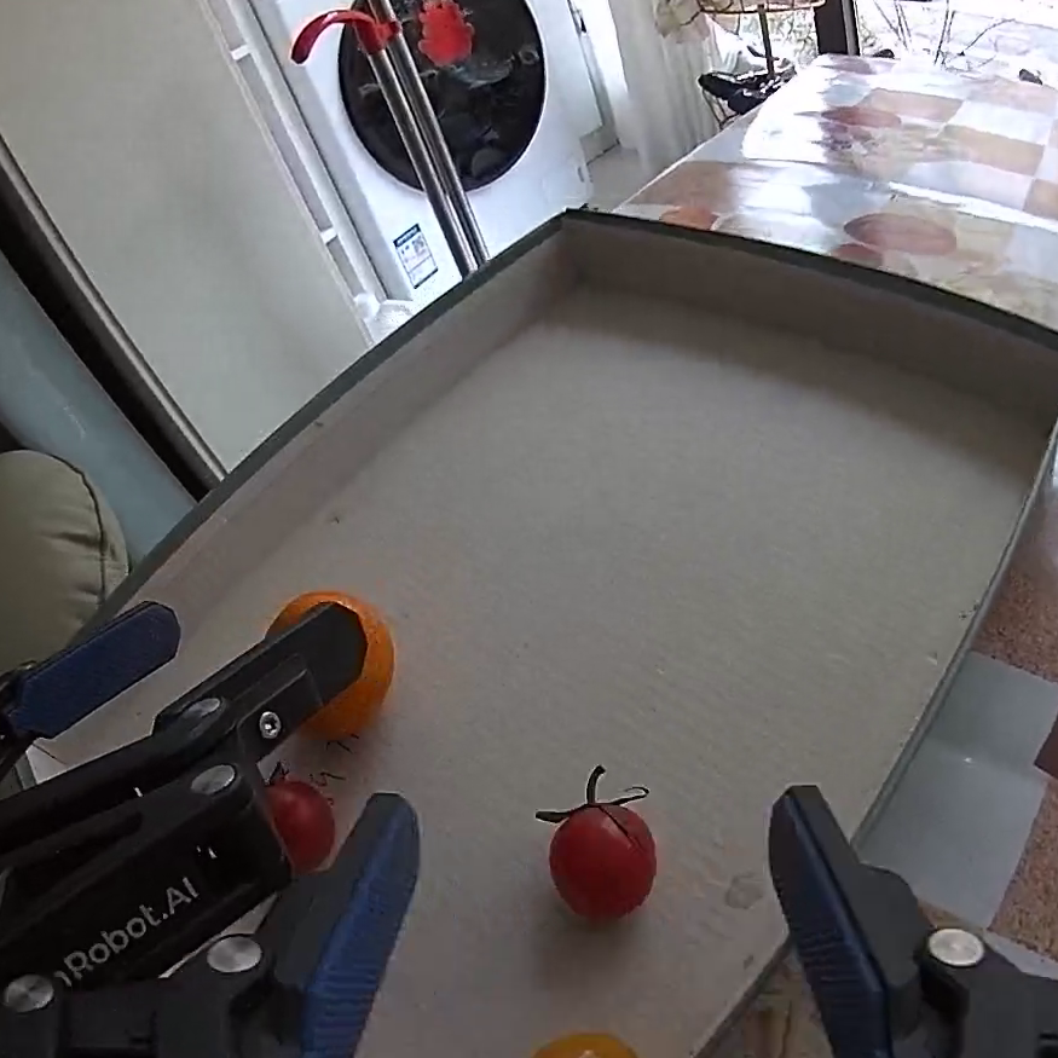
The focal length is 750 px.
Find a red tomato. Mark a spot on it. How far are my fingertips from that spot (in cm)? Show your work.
Where the fingertips would meet: at (594, 824), depth ≈ 12.9 cm
Red tomato: at (605, 848), depth ≈ 14.2 cm
Forward = object depth − fingertip depth = 14.2 − 12.9 = 1.3 cm
Right of the fingertips ≈ 0.2 cm
Down from the fingertips ≈ 0.9 cm
Straight-line distance = √(forward² + right² + down²) = √(1.3² + 0.2² + 0.9²) = 1.6 cm
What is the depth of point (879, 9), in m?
1.293
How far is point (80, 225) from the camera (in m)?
0.513
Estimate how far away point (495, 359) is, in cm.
28.0
